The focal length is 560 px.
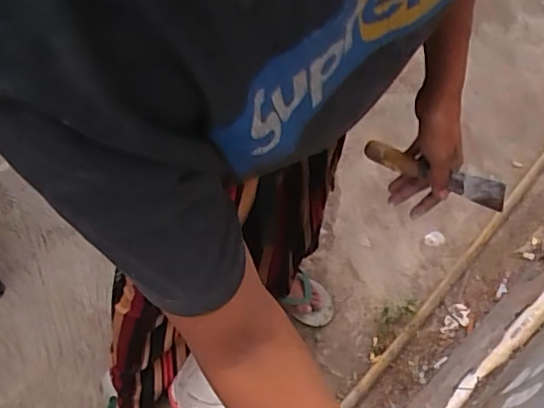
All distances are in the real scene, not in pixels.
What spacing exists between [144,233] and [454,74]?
1.323 feet

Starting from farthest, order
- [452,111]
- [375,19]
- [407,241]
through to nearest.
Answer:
[407,241] → [452,111] → [375,19]

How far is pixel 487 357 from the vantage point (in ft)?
4.164

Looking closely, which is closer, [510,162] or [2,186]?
[2,186]

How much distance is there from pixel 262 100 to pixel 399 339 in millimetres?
1070

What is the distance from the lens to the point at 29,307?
1309 mm

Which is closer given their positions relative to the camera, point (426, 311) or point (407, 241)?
point (426, 311)

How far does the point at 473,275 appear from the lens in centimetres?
143.0

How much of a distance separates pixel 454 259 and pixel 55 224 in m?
1.025

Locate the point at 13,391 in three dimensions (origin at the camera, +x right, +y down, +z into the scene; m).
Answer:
(-0.584, 0.423, 1.209)

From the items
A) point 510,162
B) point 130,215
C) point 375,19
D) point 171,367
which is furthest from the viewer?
point 510,162

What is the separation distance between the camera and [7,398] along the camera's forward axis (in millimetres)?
1200

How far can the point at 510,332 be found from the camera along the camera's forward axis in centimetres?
130.4

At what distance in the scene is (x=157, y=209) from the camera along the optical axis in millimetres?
279

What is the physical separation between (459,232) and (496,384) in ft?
1.339

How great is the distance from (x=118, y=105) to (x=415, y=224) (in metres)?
1.319

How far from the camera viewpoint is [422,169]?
2.150 ft

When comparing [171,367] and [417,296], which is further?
[417,296]

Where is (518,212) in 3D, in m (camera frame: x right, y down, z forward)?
(0.649, 0.026, 1.541)

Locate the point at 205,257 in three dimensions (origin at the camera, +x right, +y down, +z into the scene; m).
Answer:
(-0.038, 0.031, 0.321)

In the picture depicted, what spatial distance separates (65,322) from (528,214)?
4.002ft

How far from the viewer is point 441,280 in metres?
1.406

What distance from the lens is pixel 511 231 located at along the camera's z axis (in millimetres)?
1506
